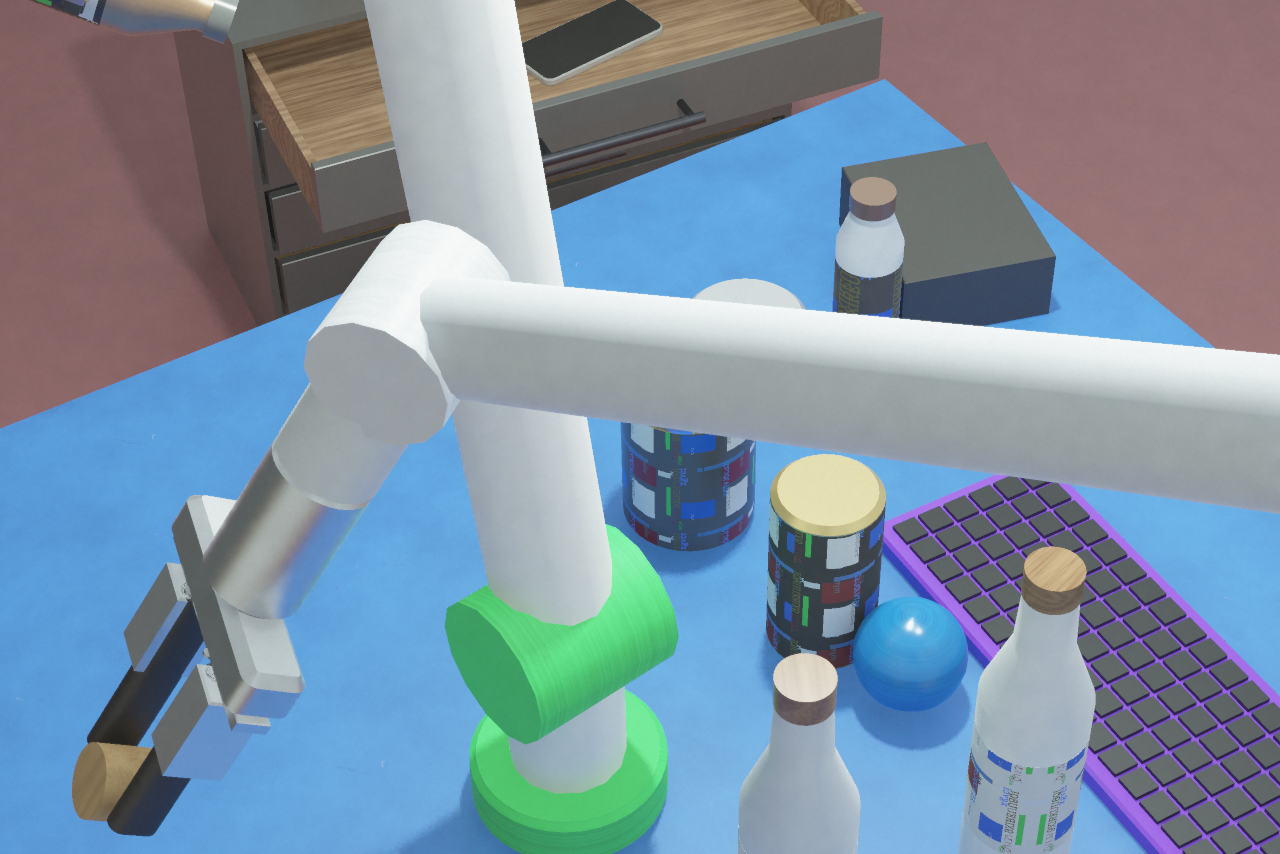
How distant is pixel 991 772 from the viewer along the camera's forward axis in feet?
4.086

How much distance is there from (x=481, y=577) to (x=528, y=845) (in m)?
0.219

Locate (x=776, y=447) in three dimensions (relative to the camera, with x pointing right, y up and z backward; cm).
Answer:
(8.9, -1.3, -156.9)

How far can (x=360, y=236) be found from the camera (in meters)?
2.459

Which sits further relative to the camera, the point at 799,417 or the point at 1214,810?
the point at 1214,810

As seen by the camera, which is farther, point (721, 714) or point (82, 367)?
point (82, 367)

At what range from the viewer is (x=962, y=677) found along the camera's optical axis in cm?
138.2

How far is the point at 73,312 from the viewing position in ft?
8.650

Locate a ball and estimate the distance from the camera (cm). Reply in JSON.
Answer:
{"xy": [910, 654], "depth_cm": 135.9}

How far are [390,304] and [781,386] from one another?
17.2cm

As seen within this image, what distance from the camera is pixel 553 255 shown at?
1136 millimetres

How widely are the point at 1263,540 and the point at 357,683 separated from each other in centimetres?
56.8

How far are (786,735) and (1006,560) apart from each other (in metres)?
0.376

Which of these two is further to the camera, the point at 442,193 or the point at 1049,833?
the point at 1049,833

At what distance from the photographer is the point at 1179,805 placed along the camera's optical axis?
1.334 meters

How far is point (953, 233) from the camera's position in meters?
1.644

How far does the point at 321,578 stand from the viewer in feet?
4.888

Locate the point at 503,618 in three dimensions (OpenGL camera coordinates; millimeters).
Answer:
(-70, -98, -1230)
